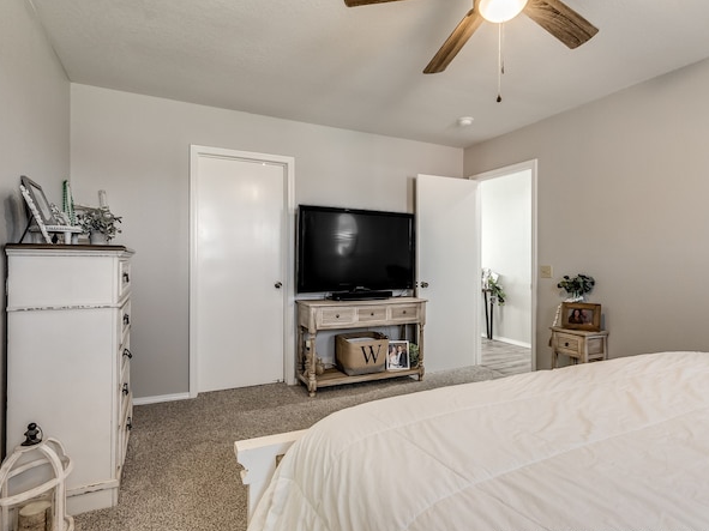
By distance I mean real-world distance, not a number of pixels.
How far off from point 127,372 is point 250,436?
0.86 m

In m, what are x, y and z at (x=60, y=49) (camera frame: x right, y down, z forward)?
(-1.82, -1.34, 2.41)

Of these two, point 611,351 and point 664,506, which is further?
point 611,351

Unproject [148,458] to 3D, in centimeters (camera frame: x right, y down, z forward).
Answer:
(-120, 112, 224)

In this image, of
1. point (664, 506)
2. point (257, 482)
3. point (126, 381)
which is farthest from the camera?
point (126, 381)

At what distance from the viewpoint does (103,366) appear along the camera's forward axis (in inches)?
69.4

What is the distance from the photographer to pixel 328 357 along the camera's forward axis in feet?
12.3

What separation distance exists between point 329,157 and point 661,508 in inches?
140

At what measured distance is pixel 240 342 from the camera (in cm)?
346

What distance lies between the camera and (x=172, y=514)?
5.75ft

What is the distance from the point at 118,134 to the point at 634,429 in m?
3.57

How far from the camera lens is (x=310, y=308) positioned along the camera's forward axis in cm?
325

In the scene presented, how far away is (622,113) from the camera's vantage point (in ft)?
9.43

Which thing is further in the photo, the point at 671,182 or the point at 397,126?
the point at 397,126

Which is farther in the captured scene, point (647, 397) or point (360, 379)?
point (360, 379)

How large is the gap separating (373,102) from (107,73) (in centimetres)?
195

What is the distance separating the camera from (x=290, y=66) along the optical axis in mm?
2605

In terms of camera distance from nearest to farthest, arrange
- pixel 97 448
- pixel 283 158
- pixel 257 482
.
pixel 257 482
pixel 97 448
pixel 283 158

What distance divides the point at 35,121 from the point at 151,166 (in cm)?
106

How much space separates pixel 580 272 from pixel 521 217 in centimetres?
275

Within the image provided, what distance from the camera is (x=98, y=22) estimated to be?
214 cm

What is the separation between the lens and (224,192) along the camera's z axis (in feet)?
11.2

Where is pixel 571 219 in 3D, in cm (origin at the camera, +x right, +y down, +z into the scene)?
(186, -39, 327)
